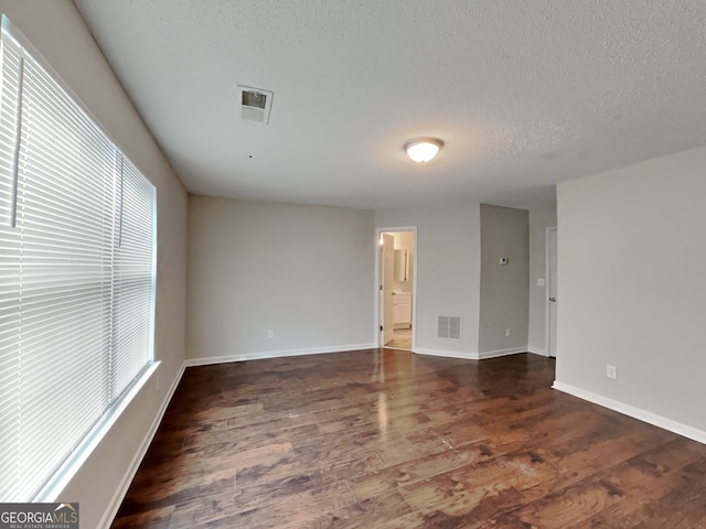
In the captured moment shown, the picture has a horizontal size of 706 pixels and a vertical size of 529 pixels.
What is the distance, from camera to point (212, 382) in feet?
11.6

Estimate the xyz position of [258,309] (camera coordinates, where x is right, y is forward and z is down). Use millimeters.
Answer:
(-1398, 4477, 662)

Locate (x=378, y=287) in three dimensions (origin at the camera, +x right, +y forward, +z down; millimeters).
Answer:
(436, 5074, 380)

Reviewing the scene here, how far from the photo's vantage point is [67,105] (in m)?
1.18

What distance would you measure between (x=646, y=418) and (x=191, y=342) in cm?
505

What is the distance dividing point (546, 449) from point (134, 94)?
12.0 feet

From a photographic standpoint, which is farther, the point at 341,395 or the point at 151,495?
the point at 341,395

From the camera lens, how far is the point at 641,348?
8.93 feet

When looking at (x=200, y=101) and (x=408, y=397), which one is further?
(x=408, y=397)

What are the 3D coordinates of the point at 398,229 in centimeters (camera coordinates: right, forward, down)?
(75, 493, -57)

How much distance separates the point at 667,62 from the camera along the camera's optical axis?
4.71ft

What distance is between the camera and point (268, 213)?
14.9ft

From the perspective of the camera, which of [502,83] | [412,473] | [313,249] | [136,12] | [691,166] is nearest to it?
[136,12]

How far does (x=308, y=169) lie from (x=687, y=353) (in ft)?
11.9

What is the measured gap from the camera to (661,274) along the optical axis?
2.60 m

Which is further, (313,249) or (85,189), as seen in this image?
(313,249)

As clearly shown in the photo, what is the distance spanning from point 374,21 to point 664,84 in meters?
1.61

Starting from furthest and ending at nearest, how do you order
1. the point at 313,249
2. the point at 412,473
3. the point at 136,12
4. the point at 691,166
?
the point at 313,249 → the point at 691,166 → the point at 412,473 → the point at 136,12

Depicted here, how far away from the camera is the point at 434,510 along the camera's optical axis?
5.48ft

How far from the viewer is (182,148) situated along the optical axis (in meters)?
2.54

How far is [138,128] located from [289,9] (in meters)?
1.43

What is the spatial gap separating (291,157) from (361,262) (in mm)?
2581

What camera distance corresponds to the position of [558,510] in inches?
65.9
